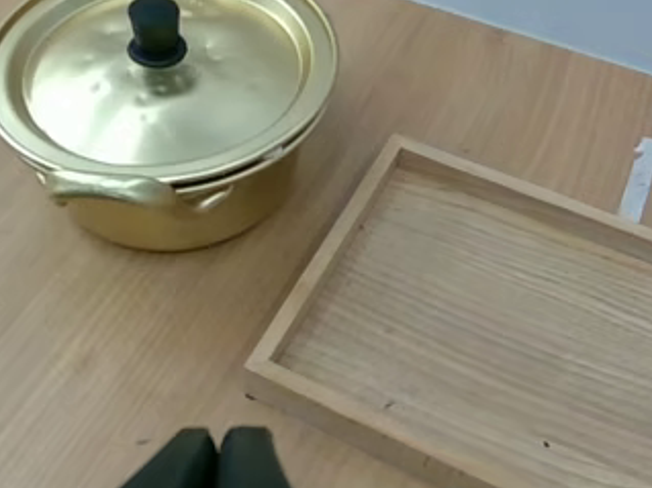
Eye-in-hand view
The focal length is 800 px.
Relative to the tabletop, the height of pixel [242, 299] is 0.000 meters.
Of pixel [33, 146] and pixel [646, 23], pixel [33, 146] is higher.
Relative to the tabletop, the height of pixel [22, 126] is 0.071 meters.
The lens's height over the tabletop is 0.322 meters.
